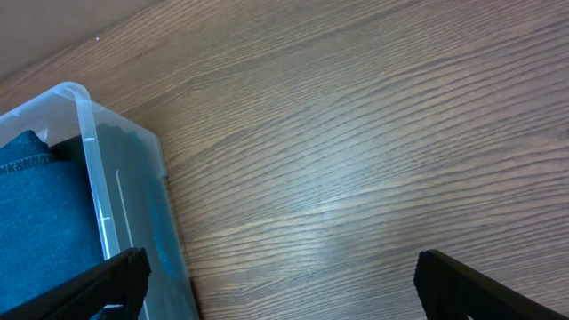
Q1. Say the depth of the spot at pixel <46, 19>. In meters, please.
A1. Close to 0.442 metres.

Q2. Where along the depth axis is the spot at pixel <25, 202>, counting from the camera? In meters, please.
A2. It's 0.277 metres away.

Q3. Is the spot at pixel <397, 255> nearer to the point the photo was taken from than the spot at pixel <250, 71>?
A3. Yes

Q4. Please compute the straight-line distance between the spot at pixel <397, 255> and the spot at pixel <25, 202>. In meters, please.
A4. Roughly 0.384 metres in a straight line.

